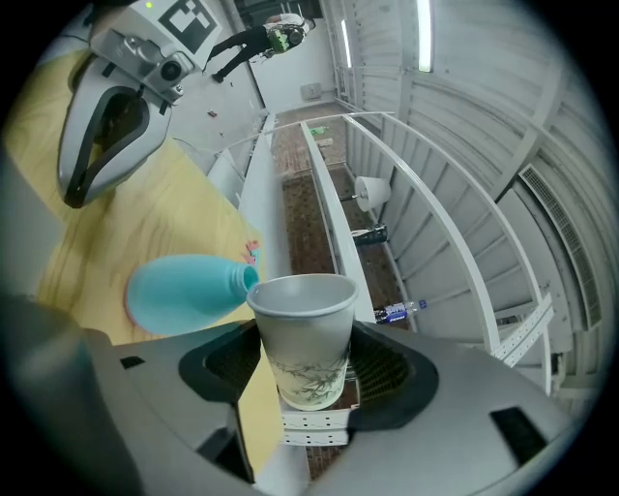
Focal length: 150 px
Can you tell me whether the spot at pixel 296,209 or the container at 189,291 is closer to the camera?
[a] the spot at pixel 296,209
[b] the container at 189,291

b

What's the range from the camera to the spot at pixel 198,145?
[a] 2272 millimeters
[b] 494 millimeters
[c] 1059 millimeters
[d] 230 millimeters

c

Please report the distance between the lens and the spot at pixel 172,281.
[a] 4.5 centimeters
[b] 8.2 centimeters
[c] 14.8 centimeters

b

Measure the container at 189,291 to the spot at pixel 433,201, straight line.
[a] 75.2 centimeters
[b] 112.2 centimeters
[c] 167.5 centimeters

a

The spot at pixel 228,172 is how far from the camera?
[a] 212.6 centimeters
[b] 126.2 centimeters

b

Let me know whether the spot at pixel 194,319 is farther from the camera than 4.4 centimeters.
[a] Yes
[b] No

a

